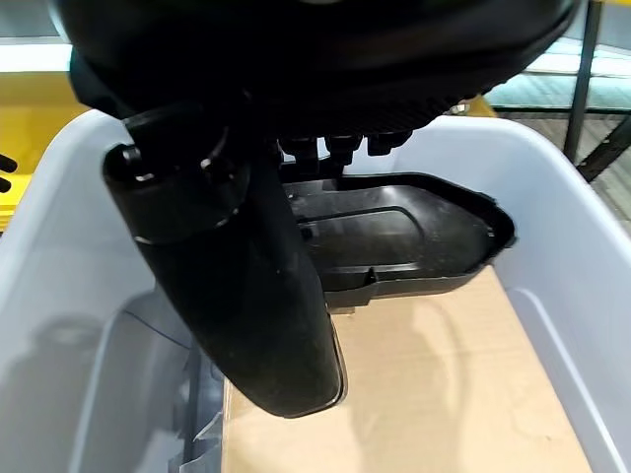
### How far from the camera would you say the spot at pixel [448, 312] is?
Approximately 9.3in.

### What is the distance between the camera and the spot at pixel [443, 445]?
It's about 7.5in away.

### Less than 4in from the camera: is that where the spot at pixel [473, 48] is? Reply YES or NO.
YES.

### Okay, how far behind the spot at pixel [142, 113] does the spot at pixel [407, 379] sit?
6.5in.

### Estimate the camera's range to the spot at pixel [239, 348].
I'd say 2.9in.

### At what distance from the camera does the spot at pixel [324, 326] appear?
3.3in, roughly.

